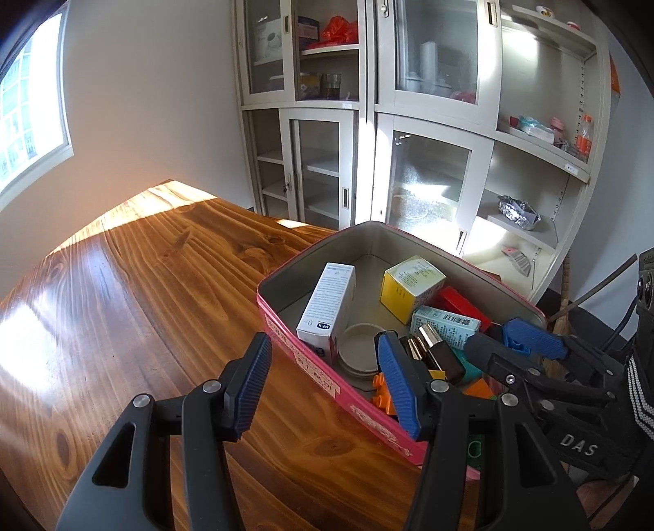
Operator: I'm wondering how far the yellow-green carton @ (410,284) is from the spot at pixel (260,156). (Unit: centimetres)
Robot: 149.3 cm.
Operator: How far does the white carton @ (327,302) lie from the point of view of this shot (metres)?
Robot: 0.184 m.
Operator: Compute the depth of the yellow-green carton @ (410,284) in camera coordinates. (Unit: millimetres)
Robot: 231 mm.
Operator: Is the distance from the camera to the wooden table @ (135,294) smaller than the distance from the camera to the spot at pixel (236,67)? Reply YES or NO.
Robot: YES.
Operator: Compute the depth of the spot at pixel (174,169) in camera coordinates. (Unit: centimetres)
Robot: 109.7 cm.
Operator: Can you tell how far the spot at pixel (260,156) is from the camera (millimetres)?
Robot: 1434 mm.
